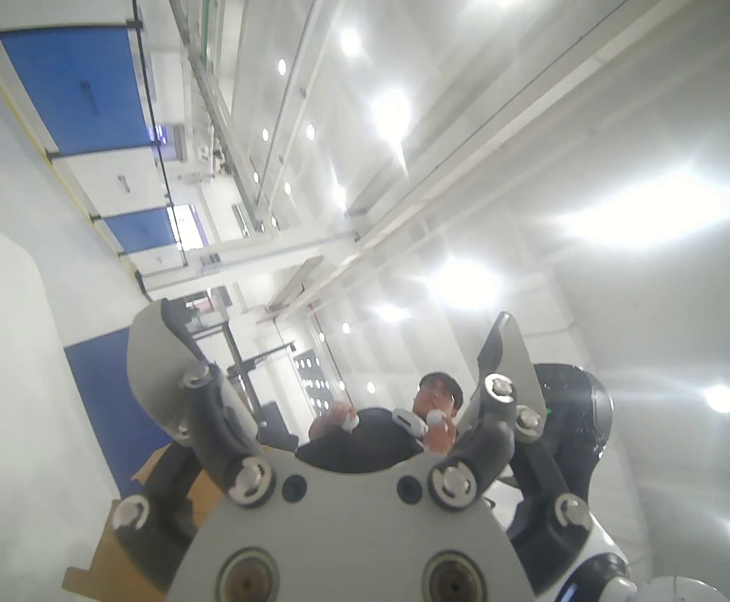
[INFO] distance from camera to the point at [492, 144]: 448.9 centimetres
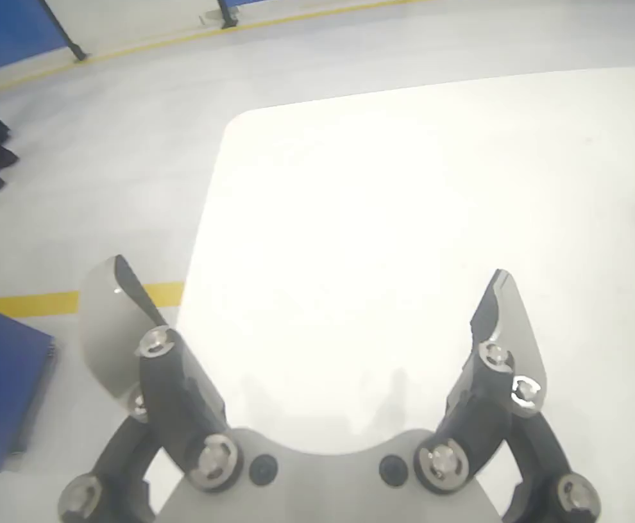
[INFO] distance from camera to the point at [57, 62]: 275.3 centimetres
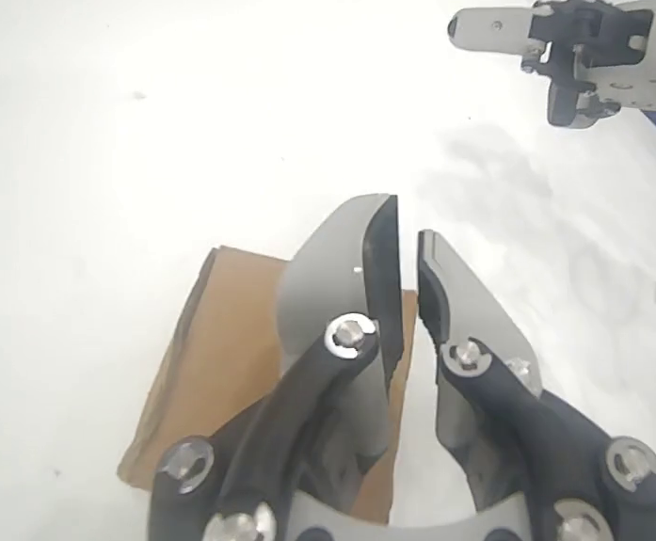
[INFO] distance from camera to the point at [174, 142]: 31.2 centimetres
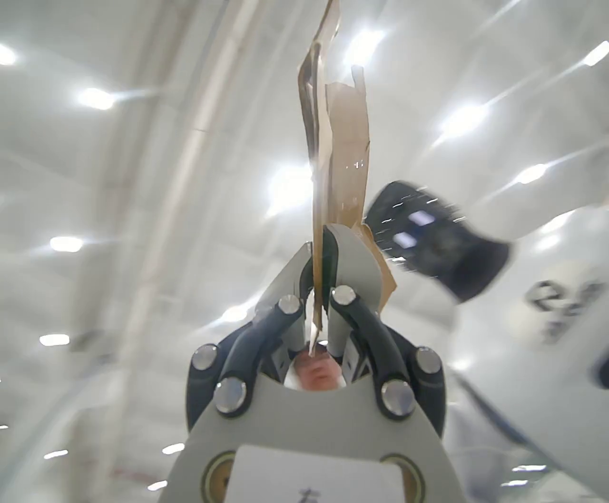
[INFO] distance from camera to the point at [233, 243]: 496.4 centimetres
